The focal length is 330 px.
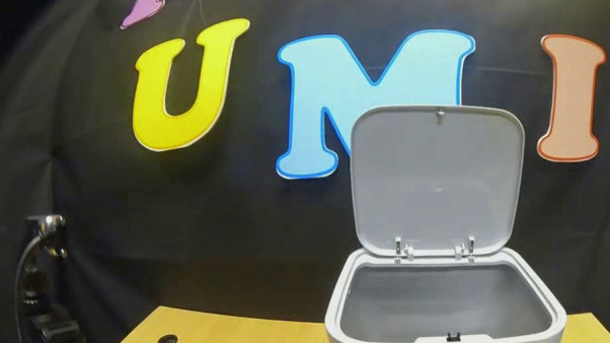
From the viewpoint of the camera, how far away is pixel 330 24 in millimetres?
558

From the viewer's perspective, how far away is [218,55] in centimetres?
60.4

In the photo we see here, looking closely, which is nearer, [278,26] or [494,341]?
[494,341]

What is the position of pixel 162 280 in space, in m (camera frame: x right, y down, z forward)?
(-0.385, 0.264, 0.725)

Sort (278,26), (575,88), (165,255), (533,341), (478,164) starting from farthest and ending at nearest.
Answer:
(165,255) → (278,26) → (575,88) → (478,164) → (533,341)

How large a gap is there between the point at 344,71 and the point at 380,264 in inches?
14.90

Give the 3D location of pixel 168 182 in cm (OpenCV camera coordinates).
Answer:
(-31.1, 0.7, 68.0)

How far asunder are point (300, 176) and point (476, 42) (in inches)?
16.34

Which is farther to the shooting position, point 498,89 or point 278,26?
point 278,26

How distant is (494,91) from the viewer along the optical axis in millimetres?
485

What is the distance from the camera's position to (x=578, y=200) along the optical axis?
17.88 inches

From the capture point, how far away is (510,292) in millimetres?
287

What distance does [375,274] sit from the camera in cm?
36.0

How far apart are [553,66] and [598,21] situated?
0.20m

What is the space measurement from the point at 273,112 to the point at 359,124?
298 mm

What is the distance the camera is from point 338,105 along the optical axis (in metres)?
0.56

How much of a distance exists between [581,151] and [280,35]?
62.9 cm

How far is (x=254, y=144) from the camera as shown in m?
0.61

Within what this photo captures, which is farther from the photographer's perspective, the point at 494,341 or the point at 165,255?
the point at 165,255

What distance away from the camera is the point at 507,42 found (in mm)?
469

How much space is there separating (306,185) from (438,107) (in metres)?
0.33

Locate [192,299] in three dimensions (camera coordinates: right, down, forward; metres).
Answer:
(-0.307, 0.319, 0.717)

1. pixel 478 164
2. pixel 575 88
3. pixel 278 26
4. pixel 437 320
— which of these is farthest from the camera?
pixel 278 26
